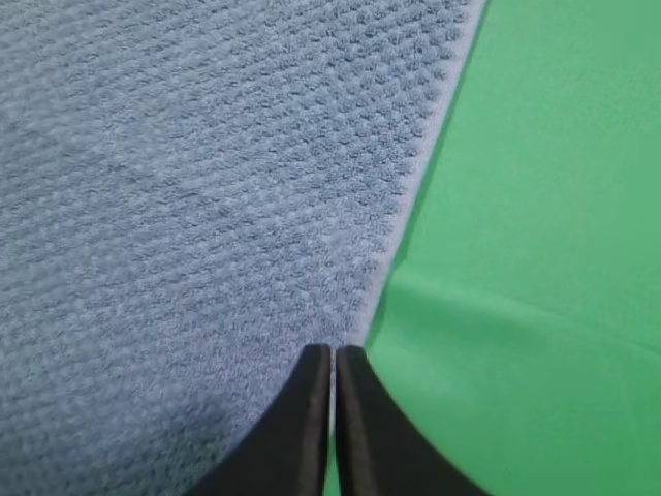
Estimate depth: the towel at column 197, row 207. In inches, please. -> Approximately 9.4 inches
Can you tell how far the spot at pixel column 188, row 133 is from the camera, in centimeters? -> Approximately 24.3 centimeters
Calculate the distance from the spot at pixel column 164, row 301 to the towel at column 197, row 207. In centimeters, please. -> Approximately 4.6 centimeters
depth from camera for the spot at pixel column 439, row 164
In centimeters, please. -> Approximately 23.0 centimeters
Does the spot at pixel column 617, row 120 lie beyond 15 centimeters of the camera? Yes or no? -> Yes
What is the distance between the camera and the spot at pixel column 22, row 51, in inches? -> Approximately 10.0 inches
